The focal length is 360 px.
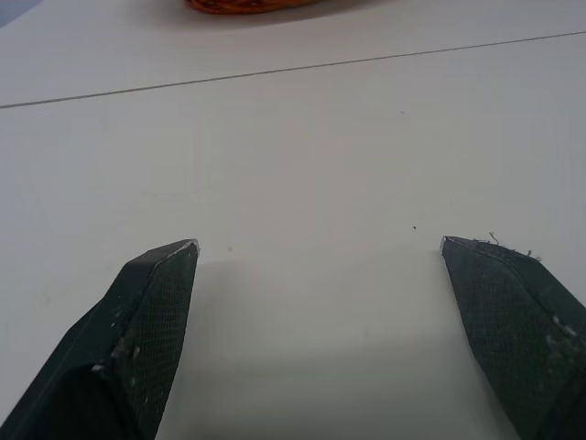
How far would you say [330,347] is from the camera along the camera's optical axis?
0.09 metres

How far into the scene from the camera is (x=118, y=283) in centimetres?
6.9

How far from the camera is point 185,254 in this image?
0.291ft

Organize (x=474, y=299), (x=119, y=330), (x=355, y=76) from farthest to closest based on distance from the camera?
(x=355, y=76) → (x=474, y=299) → (x=119, y=330)

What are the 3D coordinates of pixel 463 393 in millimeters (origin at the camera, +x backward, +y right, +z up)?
(-84, 40, -41)

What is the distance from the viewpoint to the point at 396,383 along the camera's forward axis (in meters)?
0.09

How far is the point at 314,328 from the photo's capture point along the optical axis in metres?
0.10

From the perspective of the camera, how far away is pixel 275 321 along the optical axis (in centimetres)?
9.7

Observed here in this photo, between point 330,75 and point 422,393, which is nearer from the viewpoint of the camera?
point 422,393

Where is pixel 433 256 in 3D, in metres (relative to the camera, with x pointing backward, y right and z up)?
(-0.107, 0.042, -0.010)

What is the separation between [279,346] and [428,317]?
0.133 feet

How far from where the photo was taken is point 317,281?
4.13 inches

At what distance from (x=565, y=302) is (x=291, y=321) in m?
0.06

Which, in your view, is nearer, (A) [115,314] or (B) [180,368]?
(A) [115,314]

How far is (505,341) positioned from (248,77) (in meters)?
0.18

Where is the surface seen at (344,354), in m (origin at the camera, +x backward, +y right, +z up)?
(-0.091, 0.013, -0.034)

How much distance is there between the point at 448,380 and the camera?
86mm

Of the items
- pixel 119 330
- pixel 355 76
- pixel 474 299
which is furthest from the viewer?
pixel 355 76

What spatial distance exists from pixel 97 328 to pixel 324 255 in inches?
2.61

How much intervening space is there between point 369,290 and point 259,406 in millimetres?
43

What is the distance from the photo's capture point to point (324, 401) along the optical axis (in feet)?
0.28

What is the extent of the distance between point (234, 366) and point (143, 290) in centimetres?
3.4

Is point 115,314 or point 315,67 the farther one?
point 315,67
